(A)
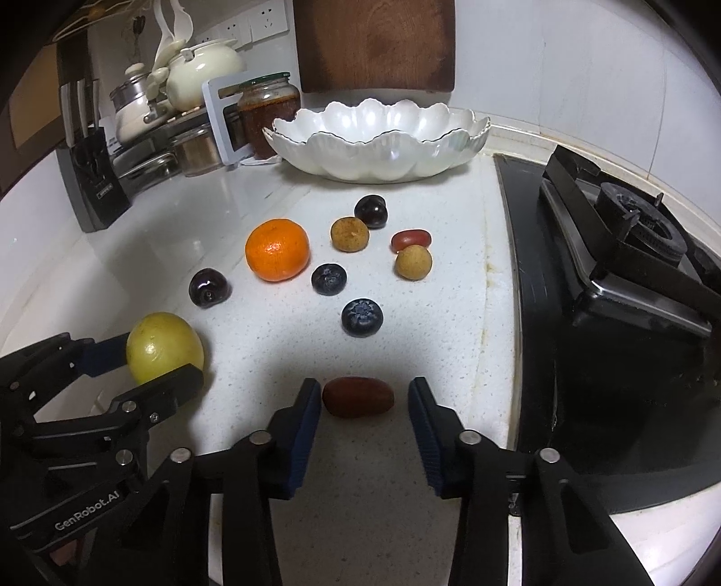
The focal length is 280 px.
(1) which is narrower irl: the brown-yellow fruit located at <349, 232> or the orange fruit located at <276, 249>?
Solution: The brown-yellow fruit
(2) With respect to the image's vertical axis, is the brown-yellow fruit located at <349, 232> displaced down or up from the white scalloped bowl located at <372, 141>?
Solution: Down
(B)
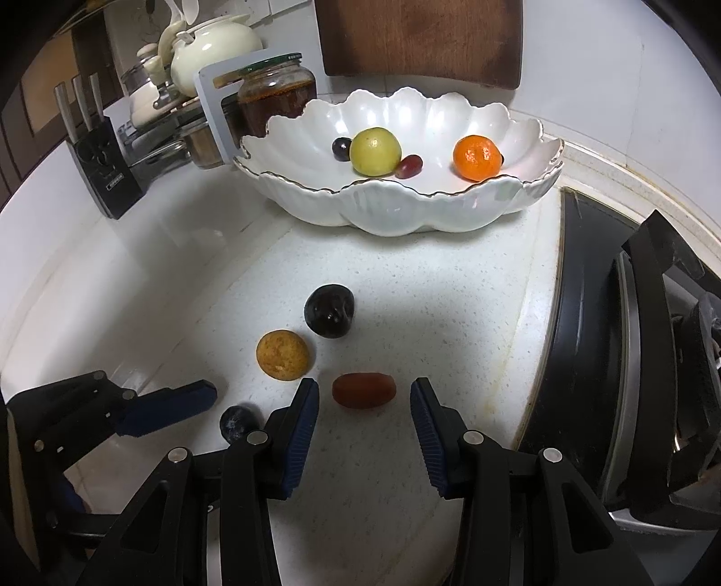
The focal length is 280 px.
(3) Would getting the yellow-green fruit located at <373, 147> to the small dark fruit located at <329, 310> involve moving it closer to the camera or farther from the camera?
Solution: Closer
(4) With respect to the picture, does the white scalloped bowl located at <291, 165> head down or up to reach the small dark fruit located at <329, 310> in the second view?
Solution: Down
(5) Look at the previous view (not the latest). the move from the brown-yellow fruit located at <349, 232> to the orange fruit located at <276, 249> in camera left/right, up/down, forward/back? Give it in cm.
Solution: 4.5 cm to the left, then 1.5 cm down, then 2.3 cm back
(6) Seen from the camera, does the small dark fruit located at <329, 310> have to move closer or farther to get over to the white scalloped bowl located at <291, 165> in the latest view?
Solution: Farther
